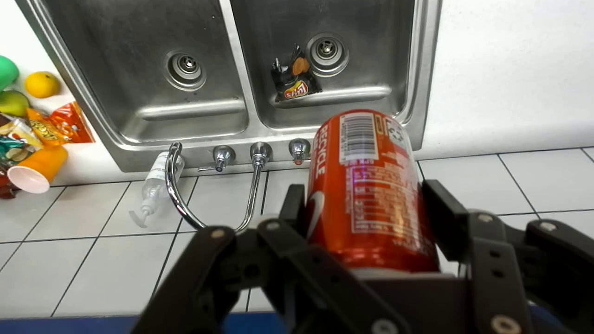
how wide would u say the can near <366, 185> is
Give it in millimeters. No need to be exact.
The can near <366, 185>: about 49 mm.
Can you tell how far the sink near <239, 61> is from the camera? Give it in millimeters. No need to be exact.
747 mm or so.
